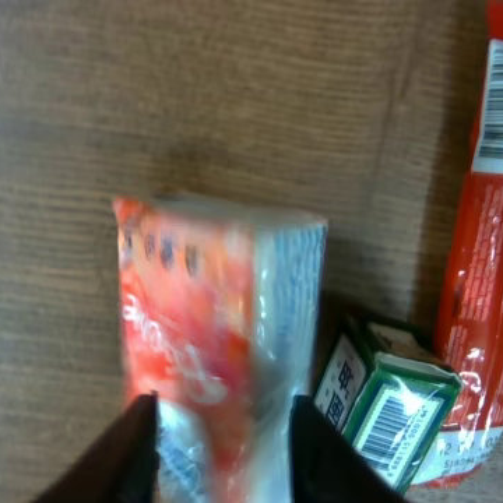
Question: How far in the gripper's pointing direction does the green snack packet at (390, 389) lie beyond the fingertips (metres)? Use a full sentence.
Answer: The remaining forward travel before the fingers are even with the green snack packet at (390, 389) is 0.020 m.

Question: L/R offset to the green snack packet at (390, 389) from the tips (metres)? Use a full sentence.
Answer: The lateral offset of the green snack packet at (390, 389) from the gripper fingertips is 0.043 m to the right.

